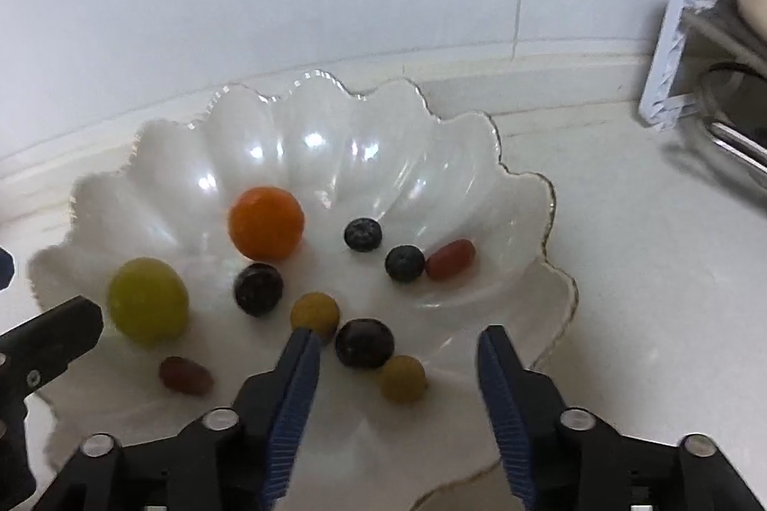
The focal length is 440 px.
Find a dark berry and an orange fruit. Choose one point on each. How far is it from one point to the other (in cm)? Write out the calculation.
Dark berry: at (365, 344), depth ≈ 19.4 cm
Orange fruit: at (264, 220), depth ≈ 23.6 cm
Difference across the image ≈ 8.3 cm
Depth difference = 23.6 - 19.4 = 4.2 cm
Total distance = √(difference across the image² + depth difference²) = √(8.3² + 4.2²) = 9.3 cm
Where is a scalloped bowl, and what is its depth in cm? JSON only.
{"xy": [377, 156], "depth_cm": 27.8}
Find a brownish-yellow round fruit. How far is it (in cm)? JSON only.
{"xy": [146, 296], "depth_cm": 19.7}
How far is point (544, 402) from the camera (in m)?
0.082
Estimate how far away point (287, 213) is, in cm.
24.1
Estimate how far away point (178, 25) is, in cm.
26.3
